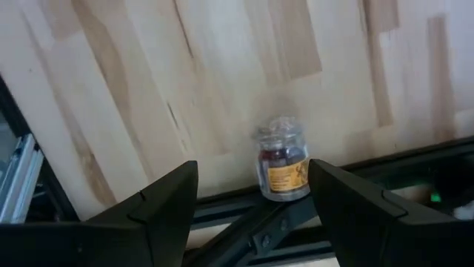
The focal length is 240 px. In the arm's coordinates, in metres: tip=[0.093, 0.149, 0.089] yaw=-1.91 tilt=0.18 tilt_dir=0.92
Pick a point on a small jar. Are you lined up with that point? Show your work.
Small jar: at (282, 155)
Going straight down, the gripper lands at: (268, 119)
Offset right in the picture ≈ 0.012 m
Offset up in the picture ≈ -0.017 m
Picture right, in the arm's axes = (cos(yaw), sin(yaw)) = (cos(-1.91), sin(-1.91)) = (-0.333, -0.943)
Picture up, in the arm's axes = (-sin(yaw), cos(yaw)) = (0.943, -0.333)
Move = offset right × picture right + offset up × picture up = 0.012 × (-0.333, -0.943) + (-0.017) × (0.943, -0.333) = (-0.020, -0.006) m
Target = tip + move = (0.093, 0.149) + (-0.020, -0.006) = (0.073, 0.143) m
Length of the move = √((-0.020)² + (-0.006)²) = 0.021 m
Lined up (within 0.02 m)? 0.021 ≥ 0.02, so no
